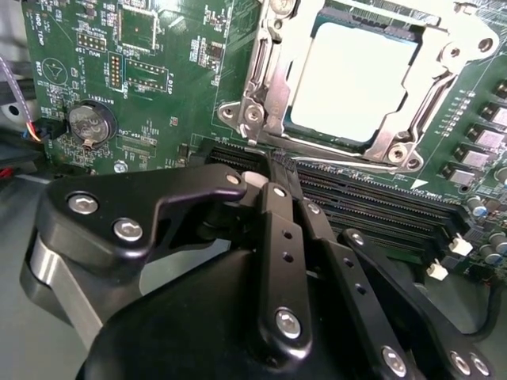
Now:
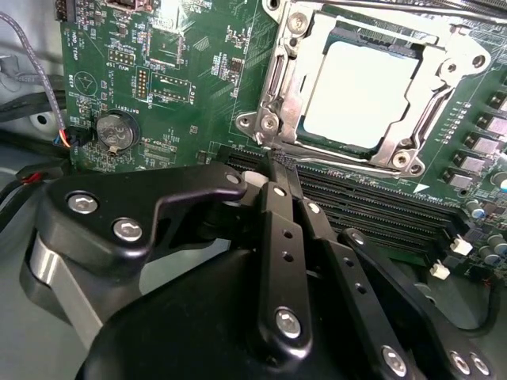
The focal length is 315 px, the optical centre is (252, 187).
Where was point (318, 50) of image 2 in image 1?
[306, 32]
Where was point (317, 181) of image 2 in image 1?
[307, 177]
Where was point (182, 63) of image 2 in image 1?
[158, 48]
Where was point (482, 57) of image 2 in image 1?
[490, 40]
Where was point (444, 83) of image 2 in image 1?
[446, 70]
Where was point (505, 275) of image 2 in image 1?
[506, 274]
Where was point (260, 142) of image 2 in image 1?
[244, 135]
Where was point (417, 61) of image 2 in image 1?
[416, 45]
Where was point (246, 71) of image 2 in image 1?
[228, 57]
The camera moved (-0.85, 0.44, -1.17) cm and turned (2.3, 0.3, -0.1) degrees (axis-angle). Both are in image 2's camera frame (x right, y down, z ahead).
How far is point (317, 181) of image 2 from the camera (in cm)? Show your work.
In image 1: (307, 177)
Lens distortion: small
Without the rotation = (307, 177) rotated by (-2.3, -0.3, 0.1) degrees = (305, 190)
Parallax in x = 305 − 317 = -12 px
Pixels from centre = 305 − 252 = 53 px
Depth = (focal length × move right − pixels from centre × move ahead) ÷ parallax = (315 × (-0.85) − 53 × (-1.17)) ÷ (-12) = (-267.75 − (-62.01)) ÷ (-12) = -205.74 ÷ (-12) = 17.1 cm
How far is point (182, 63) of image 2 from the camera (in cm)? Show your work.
In image 1: (158, 48)
Lens distortion: small
Without the rotation = (158, 48) rotated by (-2.3, -0.3, 0.1) degrees = (158, 62)
Parallax in x = 158 − 182 = -24 px
Pixels from centre = 158 − 252 = -94 px
Depth = (focal length × move right − pixels from centre × move ahead) ÷ parallax = (315 × (-0.85) − (-94) × (-1.17)) ÷ (-24) = (-267.75 − 109.98) ÷ (-24) = -377.73 ÷ (-24) = 15.7 cm
